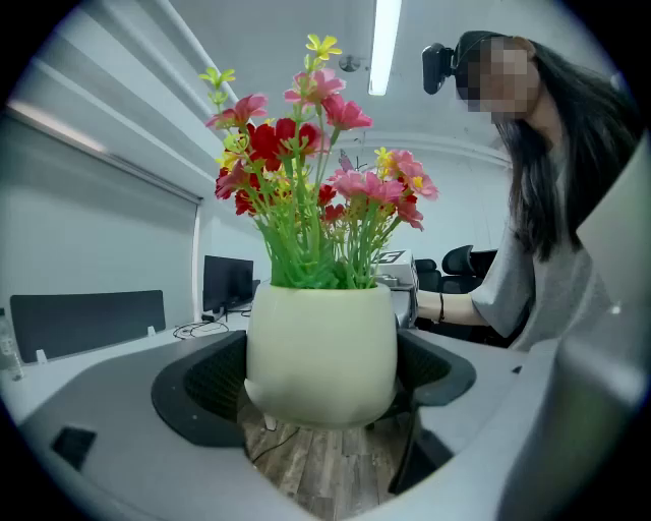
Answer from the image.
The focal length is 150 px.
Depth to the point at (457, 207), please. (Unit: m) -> It's roughly 1.62m from the lens.
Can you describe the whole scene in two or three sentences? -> A pale pot of red, pink and yellow flowers with green stems fills the middle of a wide, rounded fisheye view of an office-like room. On the right, a person with long dark hair and a device strapped to their head leans over, their face pixelated. Grey desk surfaces, dark screens, black chairs and a wood-look floor surround the pot.
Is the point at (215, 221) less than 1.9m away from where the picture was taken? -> Yes
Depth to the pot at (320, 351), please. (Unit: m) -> The camera is 0.06m from the pot at (320, 351).
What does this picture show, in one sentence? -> It shows a pale pot of colourful flowers in an office-like room, with a long-haired person wearing a head-mounted device leaning in from the right.
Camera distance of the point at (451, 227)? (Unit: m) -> The camera is 1.63m from the point at (451, 227).
